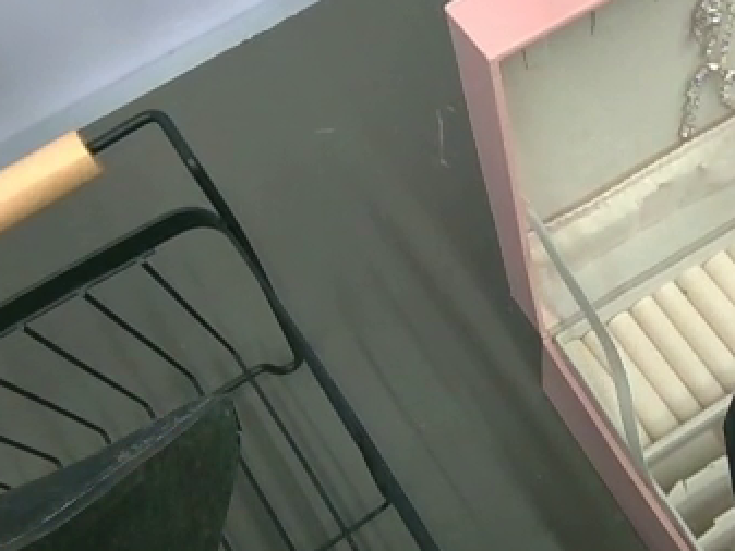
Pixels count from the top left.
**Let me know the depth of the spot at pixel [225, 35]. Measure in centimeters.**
58.6 centimeters

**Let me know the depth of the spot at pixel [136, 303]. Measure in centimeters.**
50.6 centimeters

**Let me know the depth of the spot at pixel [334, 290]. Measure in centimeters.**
49.1 centimeters

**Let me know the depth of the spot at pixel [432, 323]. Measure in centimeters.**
47.1 centimeters

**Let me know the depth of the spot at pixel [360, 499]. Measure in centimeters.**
43.7 centimeters

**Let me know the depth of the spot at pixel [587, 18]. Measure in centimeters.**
27.5 centimeters

